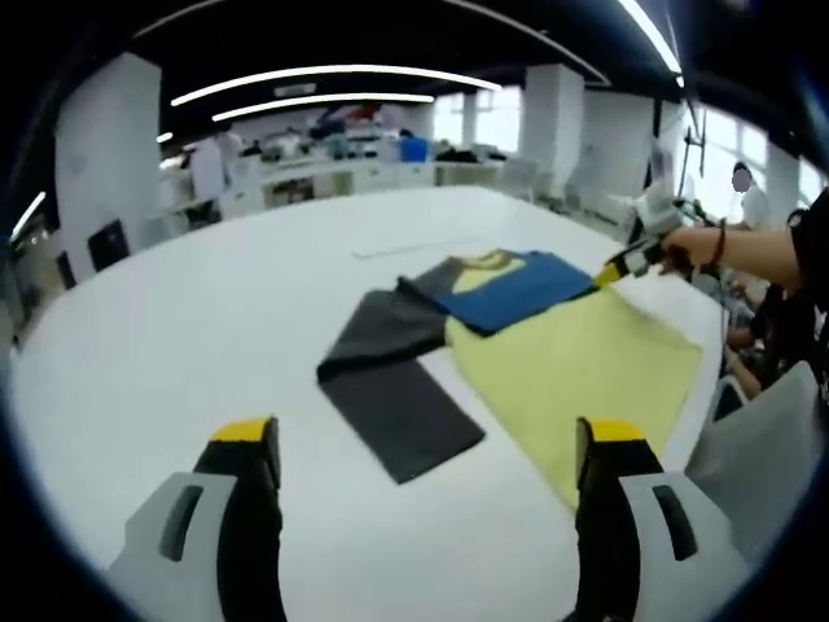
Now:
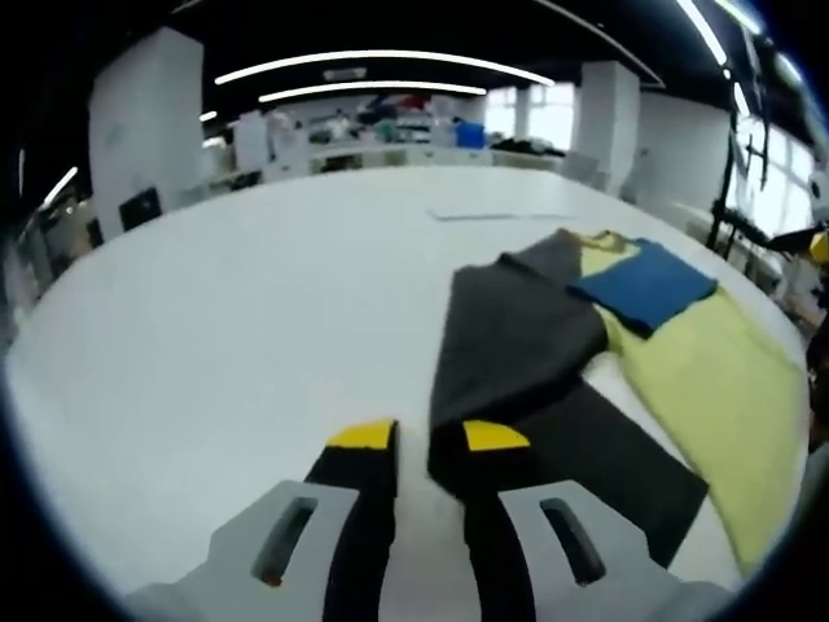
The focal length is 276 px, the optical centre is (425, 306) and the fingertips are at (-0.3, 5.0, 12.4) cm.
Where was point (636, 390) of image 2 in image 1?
[460, 369]
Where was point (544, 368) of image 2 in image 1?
[374, 351]
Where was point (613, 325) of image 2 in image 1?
[455, 329]
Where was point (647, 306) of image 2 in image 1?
[496, 312]
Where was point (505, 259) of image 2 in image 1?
[402, 283]
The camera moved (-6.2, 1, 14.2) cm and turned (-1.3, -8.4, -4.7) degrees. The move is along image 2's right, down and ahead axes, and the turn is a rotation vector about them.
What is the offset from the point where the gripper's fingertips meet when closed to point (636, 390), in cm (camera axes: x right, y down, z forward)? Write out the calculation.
Match in image 1: (460, 369)
Lens distortion: too large to triangulate
Depth by eye ≈ 13.3 cm
Right of the camera ≈ 13.5 cm
Down from the camera ≈ 5.4 cm
Offset = (right, down, depth) - fingertips = (13.5, 5.4, 13.3) - (-0.3, 5.0, 12.4) = (13.8, 0.4, 0.9) cm
Between the fingers? no
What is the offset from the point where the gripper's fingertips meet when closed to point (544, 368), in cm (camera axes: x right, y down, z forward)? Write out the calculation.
Match in image 1: (374, 351)
Lens distortion: too large to triangulate
Depth by eye ≈ 14.2 cm
Right of the camera ≈ 6.7 cm
Down from the camera ≈ 3.5 cm
Offset = (right, down, depth) - fingertips = (6.7, 3.5, 14.2) - (-0.3, 5.0, 12.4) = (7.0, -1.5, 1.8) cm
Between the fingers? no
